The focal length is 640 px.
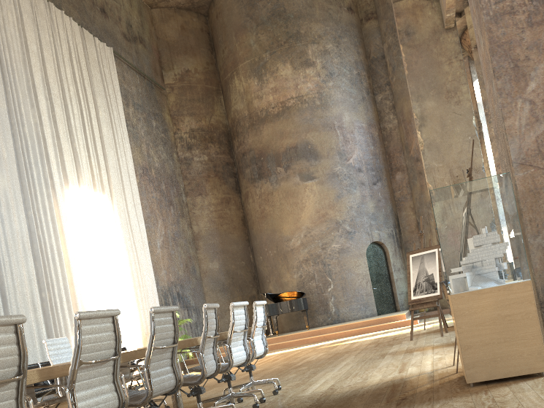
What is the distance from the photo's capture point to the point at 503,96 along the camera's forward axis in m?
5.86

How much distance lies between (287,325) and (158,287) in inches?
186

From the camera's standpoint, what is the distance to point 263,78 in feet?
68.5

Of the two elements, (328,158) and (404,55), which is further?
(328,158)

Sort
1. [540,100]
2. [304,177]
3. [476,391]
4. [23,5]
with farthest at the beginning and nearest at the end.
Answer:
[304,177] → [23,5] → [540,100] → [476,391]

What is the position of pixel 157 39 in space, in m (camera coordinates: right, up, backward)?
(-3.74, 5.30, -22.15)

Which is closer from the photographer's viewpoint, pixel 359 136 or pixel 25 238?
pixel 25 238

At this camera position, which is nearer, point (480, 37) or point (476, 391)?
point (476, 391)

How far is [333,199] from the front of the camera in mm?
19881

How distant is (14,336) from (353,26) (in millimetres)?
20276

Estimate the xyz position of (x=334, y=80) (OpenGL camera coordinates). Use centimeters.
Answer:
(192, 374, -2070)

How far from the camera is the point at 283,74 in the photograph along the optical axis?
20662 millimetres

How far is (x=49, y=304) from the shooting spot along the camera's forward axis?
11857 mm

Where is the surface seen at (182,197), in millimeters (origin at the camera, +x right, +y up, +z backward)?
(-2870, 188, -20833)

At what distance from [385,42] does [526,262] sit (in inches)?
1226

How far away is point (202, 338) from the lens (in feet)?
16.5

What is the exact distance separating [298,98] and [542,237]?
603 inches

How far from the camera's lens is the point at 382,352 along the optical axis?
958 centimetres

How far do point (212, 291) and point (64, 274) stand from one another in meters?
8.44

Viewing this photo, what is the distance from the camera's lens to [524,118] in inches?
228

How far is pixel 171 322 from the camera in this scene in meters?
4.51

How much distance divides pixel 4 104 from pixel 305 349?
7.85 m

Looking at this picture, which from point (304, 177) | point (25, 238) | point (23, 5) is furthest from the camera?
point (304, 177)
